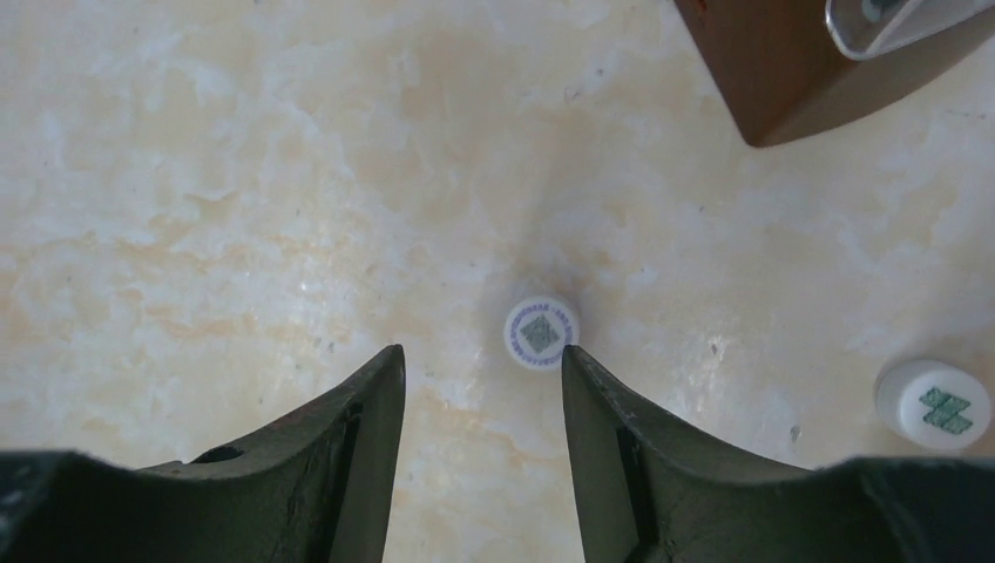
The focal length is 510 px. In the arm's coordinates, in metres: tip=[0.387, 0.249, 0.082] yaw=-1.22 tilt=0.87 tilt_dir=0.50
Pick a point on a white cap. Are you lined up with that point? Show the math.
White cap: pixel (934, 401)
Spot straight below the gripper: (513, 333)
Error right in the image ~ 0.149 m
Error up in the image ~ -0.020 m
Image right, in the arm's axes = (cos(yaw), sin(yaw)) = (cos(-1.22), sin(-1.22)) = (0.344, -0.939)
Image up, in the arm's axes = (-sin(yaw), cos(yaw)) = (0.939, 0.344)
Move = error right * image right + error up * image up = 0.149 * (0.344, -0.939) + (-0.020) * (0.939, 0.344) = (0.032, -0.147) m
Goal = tip + move = (0.387, 0.249) + (0.032, -0.147) = (0.419, 0.102) m
Length of the move = sqrt(0.032**2 + (-0.147)**2) = 0.150 m
Lined up (within 0.02 m)? 0.150 >= 0.02, so no
